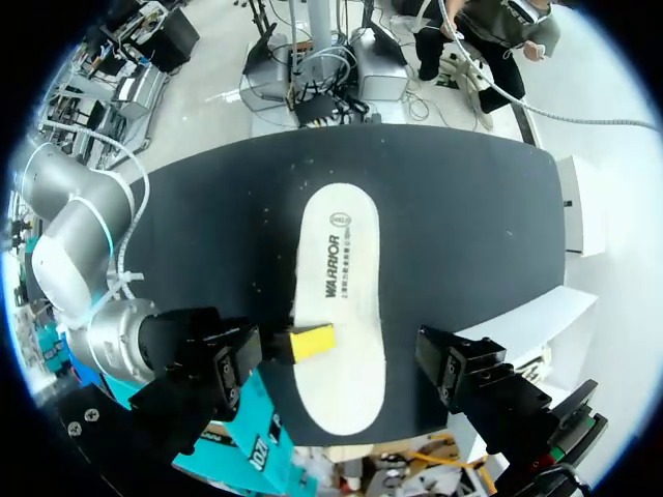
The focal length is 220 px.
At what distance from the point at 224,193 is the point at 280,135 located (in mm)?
139

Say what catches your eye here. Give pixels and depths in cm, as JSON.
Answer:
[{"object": "insole", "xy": [337, 281], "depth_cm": 17.9}]

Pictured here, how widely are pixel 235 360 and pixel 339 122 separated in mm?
1089

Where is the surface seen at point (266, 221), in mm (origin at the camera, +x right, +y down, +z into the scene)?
(-114, -54, 337)

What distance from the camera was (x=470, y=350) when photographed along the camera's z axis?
6.2 centimetres

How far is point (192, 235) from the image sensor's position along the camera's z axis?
1.112ft

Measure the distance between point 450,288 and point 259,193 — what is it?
0.363 meters

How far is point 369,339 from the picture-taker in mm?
178

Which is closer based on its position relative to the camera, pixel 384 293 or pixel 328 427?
pixel 328 427

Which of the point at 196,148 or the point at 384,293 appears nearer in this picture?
the point at 384,293

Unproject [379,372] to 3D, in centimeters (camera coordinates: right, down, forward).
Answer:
(3.9, 10.8, 17.9)

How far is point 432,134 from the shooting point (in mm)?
324

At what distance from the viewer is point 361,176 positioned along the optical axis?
13.04 inches

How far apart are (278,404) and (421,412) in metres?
0.315

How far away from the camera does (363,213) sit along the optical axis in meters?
0.181

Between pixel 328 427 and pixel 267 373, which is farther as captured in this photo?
pixel 267 373

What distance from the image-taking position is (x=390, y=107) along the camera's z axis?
3.103 ft

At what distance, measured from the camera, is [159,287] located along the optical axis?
0.348 m
